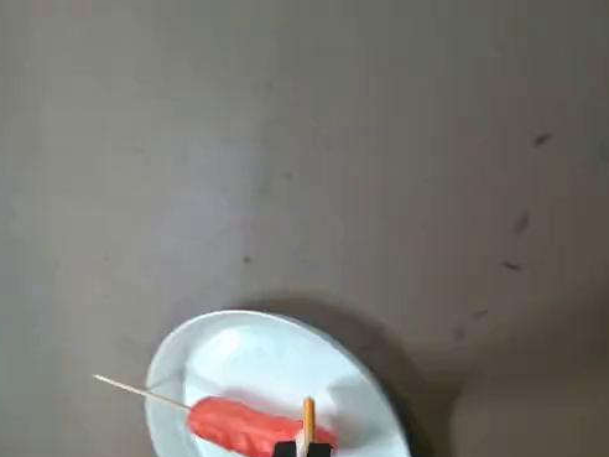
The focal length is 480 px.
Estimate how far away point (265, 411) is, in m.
0.298
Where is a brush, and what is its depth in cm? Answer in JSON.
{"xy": [307, 425], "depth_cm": 17.9}
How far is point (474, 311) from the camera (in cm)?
23.1
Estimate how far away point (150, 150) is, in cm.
28.1
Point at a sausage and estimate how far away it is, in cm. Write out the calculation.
Position in the image: (249, 427)
Opposite edges: (236, 451), (249, 406)
Span in the image = √((249 - 236)² + (451 - 406)²) = 47 px
True span ≈ 2.7 cm
Distance = focal length × true span / span in the image = 480 × 2.7 / 47 = 27.6 cm
